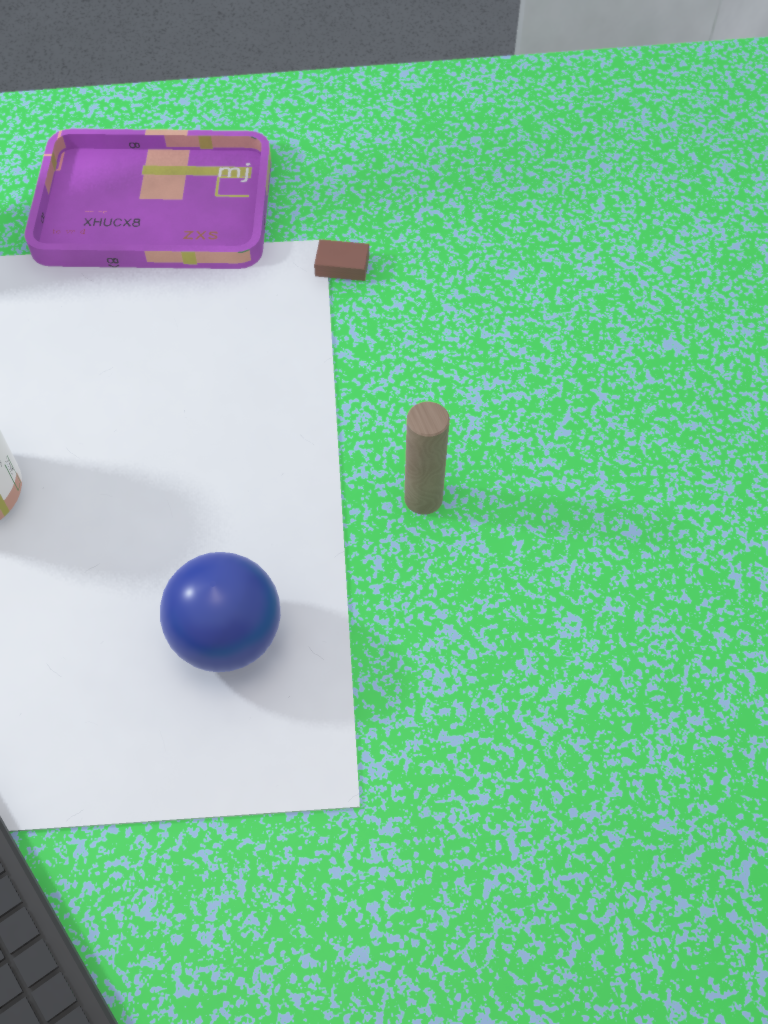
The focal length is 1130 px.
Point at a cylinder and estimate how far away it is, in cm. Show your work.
Position in the image: (426, 457)
Edge pixels: (406, 456), (445, 459)
Apparent size = sqrt((445 - 406)^2 + (459 - 456)^2) = 39 px
Real size ≈ 2.3 cm
Depth = focal length * real size / apparent size = 1130 * 2.3 / 39 = 66.6 cm
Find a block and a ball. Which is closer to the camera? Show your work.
Block: at (342, 260), depth ≈ 79.7 cm
Ball: at (220, 612), depth ≈ 59.9 cm
Comparison: 59.9 < 79.7
Answer: ball
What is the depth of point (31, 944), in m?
0.560
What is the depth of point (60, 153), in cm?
86.5
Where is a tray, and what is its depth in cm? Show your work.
Position in the image: (151, 199)
Edge pixels: (33, 197), (267, 200)
Apparent size = sqrt((267 - 33)^2 + (200 - 197)^2) = 234 px
Real size ≈ 17.0 cm
Depth = focal length * real size / apparent size = 1130 * 17.0 / 234 = 82.1 cm
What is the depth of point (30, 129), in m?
0.888
